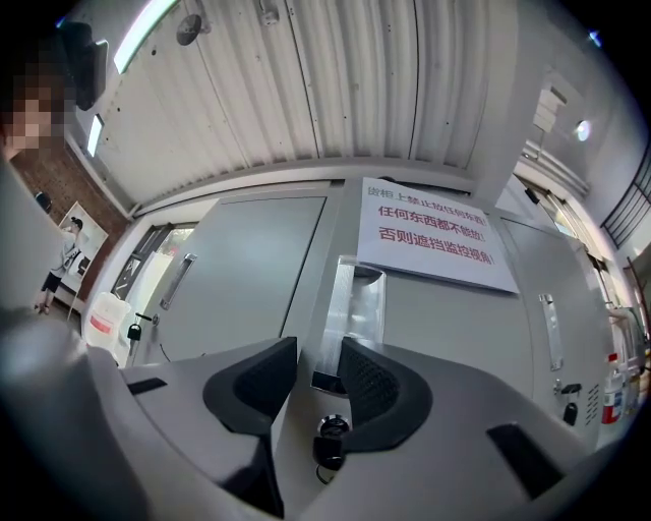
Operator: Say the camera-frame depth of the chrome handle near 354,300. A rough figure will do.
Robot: 15 centimeters
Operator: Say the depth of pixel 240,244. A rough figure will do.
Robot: 22 centimeters
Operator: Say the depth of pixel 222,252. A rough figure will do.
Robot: 22 centimeters
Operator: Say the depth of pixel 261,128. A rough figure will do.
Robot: 98 centimeters
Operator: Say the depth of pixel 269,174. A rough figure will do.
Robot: 116 centimeters
